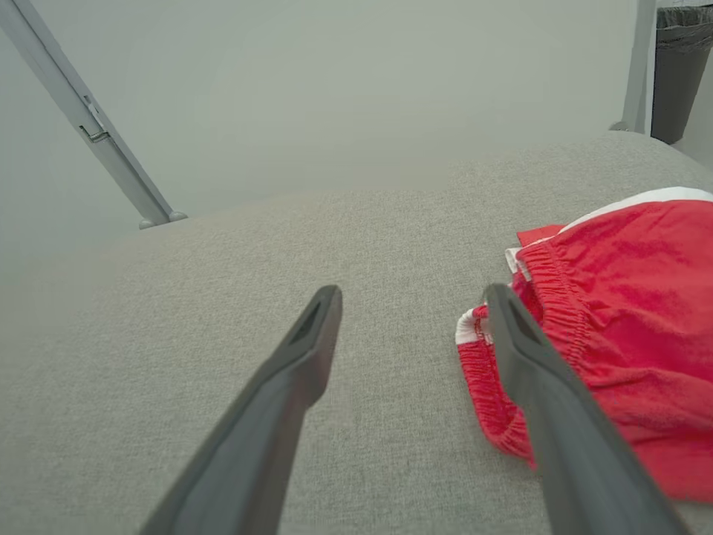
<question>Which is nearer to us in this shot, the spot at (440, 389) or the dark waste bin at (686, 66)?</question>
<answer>The closer one is the spot at (440, 389).</answer>
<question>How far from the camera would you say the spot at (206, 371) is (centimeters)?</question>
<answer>It's 24.7 centimeters away.</answer>
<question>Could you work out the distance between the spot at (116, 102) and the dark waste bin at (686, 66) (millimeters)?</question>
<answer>Best guess: 1248 millimeters.</answer>
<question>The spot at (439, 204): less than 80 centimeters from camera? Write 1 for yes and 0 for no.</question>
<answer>1</answer>
